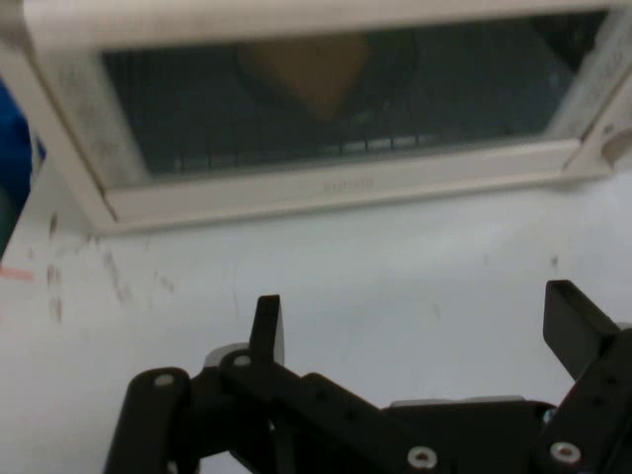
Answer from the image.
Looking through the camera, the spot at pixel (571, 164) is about 523 mm away.
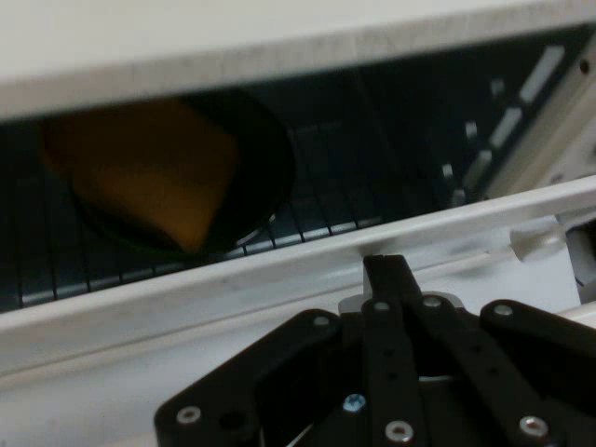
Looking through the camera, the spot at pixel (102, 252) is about 428 mm away.
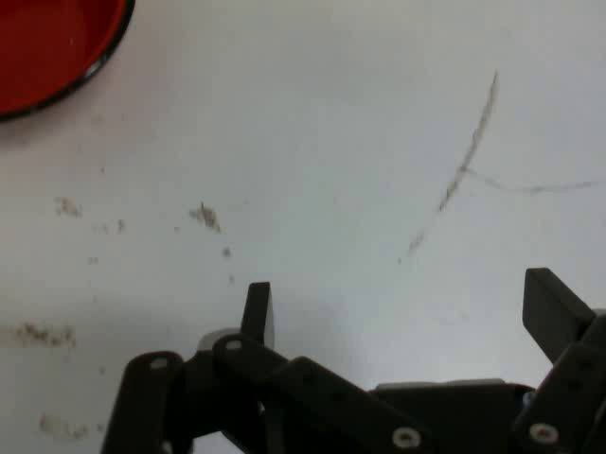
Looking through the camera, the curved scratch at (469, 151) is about 365 mm away.
